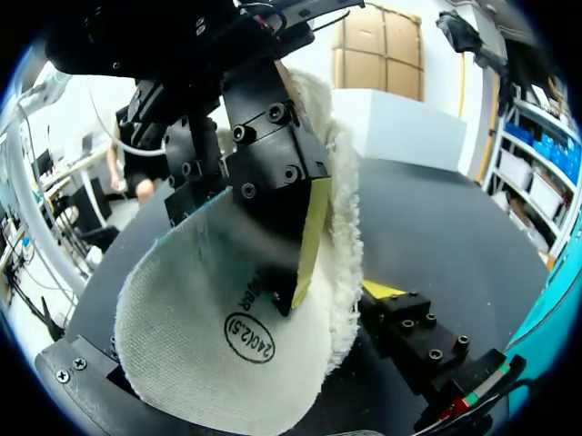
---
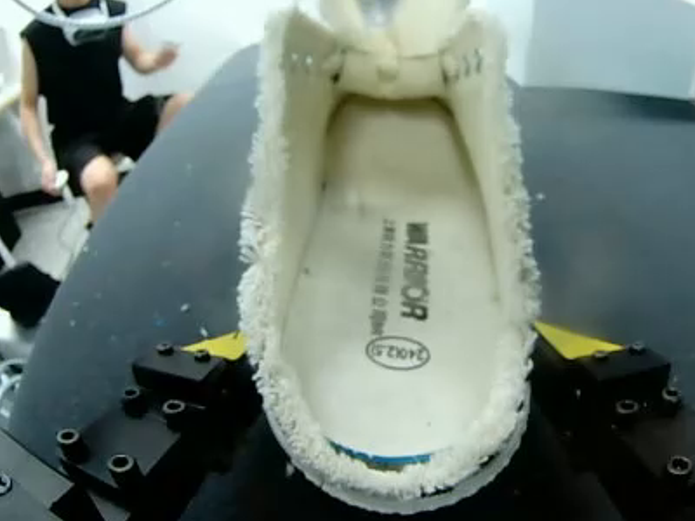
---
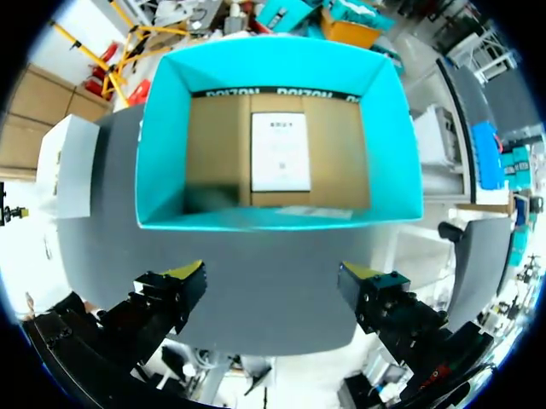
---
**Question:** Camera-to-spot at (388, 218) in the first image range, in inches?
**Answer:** Around 7.7 inches

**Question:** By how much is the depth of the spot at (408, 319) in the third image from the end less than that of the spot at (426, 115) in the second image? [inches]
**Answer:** 4.4 inches

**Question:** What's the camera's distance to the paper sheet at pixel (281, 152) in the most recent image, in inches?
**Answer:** Around 13.6 inches

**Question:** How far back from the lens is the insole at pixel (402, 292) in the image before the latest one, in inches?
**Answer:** Around 4.6 inches

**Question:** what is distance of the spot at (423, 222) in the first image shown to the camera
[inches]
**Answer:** Around 7.5 inches

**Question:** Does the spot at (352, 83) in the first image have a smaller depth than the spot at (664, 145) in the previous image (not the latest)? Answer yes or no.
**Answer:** No

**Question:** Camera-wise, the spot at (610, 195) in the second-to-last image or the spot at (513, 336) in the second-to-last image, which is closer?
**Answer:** The spot at (513, 336) in the second-to-last image

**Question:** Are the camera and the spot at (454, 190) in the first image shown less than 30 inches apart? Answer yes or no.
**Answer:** Yes

